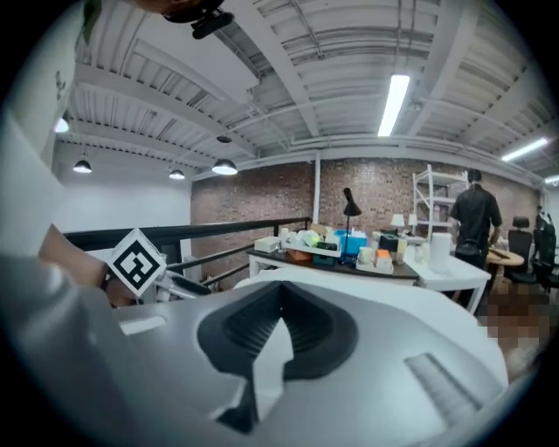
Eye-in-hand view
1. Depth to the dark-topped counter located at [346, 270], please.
71.0 cm.
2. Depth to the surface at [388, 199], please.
228.2 cm.
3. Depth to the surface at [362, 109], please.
171.9 cm.
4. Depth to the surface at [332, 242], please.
85.7 cm.
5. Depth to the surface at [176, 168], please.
462.5 cm.
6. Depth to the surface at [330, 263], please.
77.5 cm.
